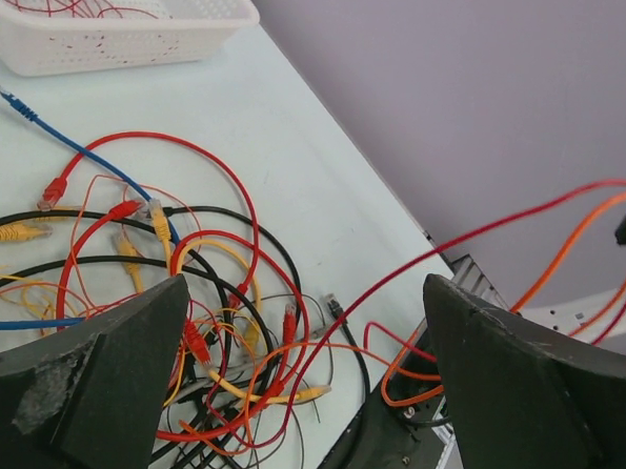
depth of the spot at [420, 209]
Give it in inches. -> 32.6 in
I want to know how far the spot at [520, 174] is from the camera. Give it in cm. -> 70.3 cm
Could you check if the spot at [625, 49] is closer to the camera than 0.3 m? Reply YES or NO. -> NO
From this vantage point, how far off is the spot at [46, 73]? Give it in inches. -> 17.2 in
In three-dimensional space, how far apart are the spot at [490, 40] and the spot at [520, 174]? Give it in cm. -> 22.3 cm
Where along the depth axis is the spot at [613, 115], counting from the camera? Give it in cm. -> 60.4 cm
